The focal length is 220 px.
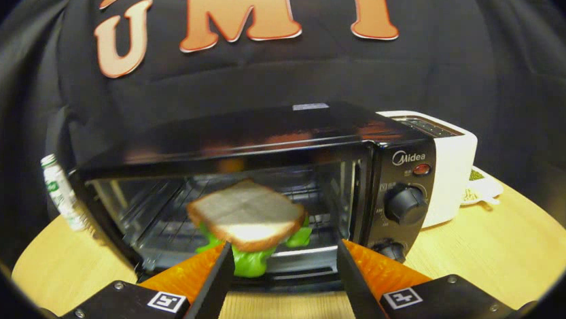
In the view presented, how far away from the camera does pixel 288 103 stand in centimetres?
57.0

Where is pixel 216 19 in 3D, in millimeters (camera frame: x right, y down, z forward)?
(-182, -434, 470)

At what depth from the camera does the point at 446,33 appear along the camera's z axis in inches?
18.59

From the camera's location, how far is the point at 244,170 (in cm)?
13.5

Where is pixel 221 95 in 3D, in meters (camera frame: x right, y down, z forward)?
(-0.166, -0.196, 0.559)

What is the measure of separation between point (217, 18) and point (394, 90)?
55.3cm

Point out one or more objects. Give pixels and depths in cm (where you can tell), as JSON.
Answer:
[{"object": "wooden table", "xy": [493, 253]}, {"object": "white toaster", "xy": [453, 172], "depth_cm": 22.5}, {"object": "sandwich", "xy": [248, 217]}, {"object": "toaster oven", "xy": [261, 186]}, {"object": "white bottle", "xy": [62, 192]}, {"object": "wire rack", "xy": [167, 227]}]

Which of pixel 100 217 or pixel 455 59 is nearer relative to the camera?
pixel 100 217

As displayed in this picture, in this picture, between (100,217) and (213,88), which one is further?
(213,88)

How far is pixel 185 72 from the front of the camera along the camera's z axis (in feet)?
1.742

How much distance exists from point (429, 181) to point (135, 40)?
795 mm

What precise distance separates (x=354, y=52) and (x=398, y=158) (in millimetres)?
522

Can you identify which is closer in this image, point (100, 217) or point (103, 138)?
point (100, 217)

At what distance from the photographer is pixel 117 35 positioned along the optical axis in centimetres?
46.2

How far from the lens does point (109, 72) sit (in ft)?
1.686

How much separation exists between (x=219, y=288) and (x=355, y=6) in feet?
2.360

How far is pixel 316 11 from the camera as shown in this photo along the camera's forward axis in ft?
1.540

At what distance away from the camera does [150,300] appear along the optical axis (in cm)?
5.8
